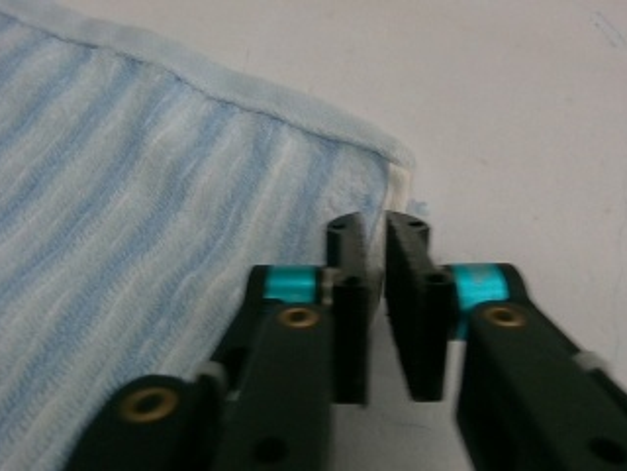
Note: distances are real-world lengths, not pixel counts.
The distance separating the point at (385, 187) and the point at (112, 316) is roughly 8.2 cm.
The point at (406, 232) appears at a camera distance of 8.9 cm.
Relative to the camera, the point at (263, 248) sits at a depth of 11.8 cm.
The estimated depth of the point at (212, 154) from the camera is 13.2 cm.
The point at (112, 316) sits 10.9 cm from the camera.
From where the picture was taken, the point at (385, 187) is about 12.7 cm away.
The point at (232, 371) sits 6.7 cm from the camera.
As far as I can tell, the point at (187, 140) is 13.5 cm from the camera.
